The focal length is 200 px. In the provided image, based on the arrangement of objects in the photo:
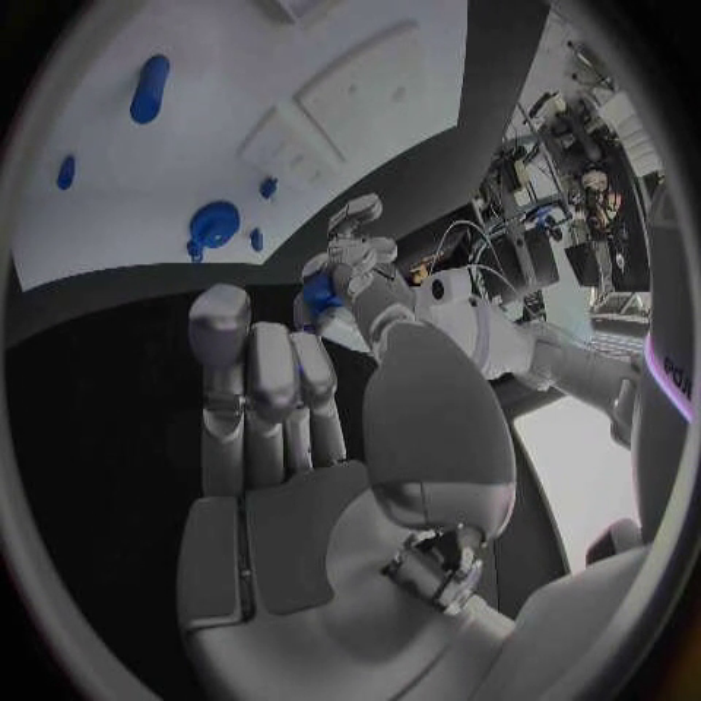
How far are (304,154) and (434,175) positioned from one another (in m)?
0.292

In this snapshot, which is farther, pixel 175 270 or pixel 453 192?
pixel 453 192

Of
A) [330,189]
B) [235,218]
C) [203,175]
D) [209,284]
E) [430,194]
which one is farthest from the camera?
[430,194]

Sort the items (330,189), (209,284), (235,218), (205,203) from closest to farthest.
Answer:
(205,203) < (235,218) < (330,189) < (209,284)

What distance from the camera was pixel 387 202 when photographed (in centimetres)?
37.0

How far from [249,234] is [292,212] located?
7.3 cm

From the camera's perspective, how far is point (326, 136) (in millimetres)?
158

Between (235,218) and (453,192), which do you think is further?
(453,192)

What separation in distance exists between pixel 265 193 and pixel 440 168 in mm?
325

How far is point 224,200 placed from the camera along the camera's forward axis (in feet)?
0.575

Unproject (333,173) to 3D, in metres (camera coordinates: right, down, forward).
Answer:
(-0.015, -0.189, 0.223)

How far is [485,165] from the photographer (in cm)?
30.1

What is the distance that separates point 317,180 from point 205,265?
0.210 meters

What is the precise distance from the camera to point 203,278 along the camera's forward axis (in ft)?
0.968

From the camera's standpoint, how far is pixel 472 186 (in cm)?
39.9

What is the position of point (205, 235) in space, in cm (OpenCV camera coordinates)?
(-16.3, -10.7, 18.1)

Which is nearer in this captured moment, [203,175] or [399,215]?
[203,175]

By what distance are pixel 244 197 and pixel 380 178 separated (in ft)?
0.707

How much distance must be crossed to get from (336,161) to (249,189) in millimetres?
110

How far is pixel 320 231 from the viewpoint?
37.7cm

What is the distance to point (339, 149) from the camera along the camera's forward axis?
184 mm

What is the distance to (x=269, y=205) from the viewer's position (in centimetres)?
22.7

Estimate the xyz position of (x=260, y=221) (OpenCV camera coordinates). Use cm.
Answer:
(-12.3, -15.0, 24.9)
